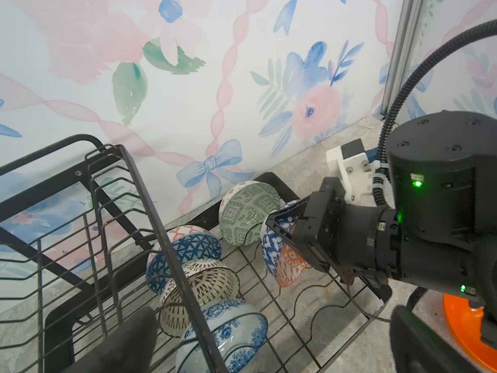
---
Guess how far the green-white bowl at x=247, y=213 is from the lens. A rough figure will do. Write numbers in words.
Forty-seven centimetres
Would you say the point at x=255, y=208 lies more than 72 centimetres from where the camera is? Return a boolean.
False
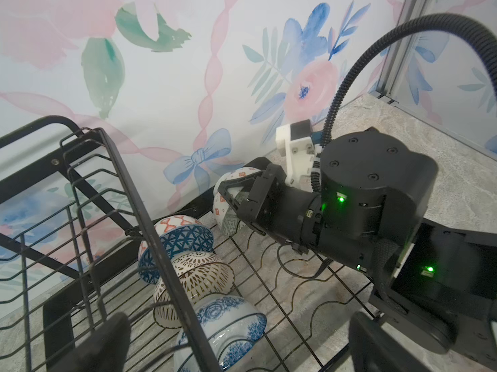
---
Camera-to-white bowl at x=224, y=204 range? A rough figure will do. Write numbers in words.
Thirty-two centimetres
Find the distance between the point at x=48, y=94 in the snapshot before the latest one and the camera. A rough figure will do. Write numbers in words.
Thirty-five centimetres
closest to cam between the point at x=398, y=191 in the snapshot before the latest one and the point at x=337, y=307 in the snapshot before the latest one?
The point at x=398, y=191 in the snapshot before the latest one
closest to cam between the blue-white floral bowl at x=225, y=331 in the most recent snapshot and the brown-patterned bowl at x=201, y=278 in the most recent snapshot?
The blue-white floral bowl
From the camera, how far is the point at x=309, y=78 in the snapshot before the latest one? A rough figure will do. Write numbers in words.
Forty-nine centimetres
